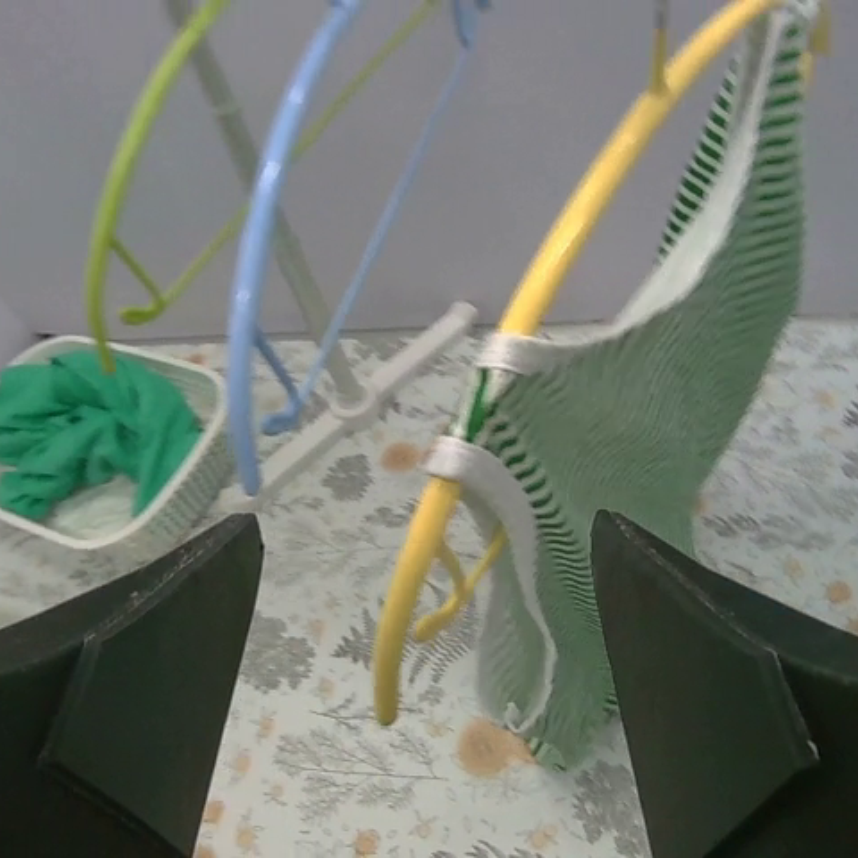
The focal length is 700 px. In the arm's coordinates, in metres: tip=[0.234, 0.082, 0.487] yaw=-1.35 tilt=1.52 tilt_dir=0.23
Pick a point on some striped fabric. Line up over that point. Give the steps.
Striped fabric: pixel (619, 419)
Going straight down, the gripper lands at: (573, 840)
Offset right in the picture ≈ 0.053 m
Offset up in the picture ≈ 0.095 m
Picture right, in the arm's axes = (cos(yaw), sin(yaw)) = (cos(-1.35), sin(-1.35)) = (0.219, -0.976)
Picture up, in the arm's axes = (-sin(yaw), cos(yaw)) = (0.976, 0.219)
Move = offset right * picture right + offset up * picture up = 0.053 * (0.219, -0.976) + 0.095 * (0.976, 0.219) = (0.104, -0.031) m
Target = tip + move = (0.234, 0.082) + (0.104, -0.031) = (0.338, 0.051) m
Distance to move = sqrt(0.104^2 + (-0.031)^2) = 0.109 m
Lined up to begin with (within 0.02 m)? 0.109 >= 0.02, so no
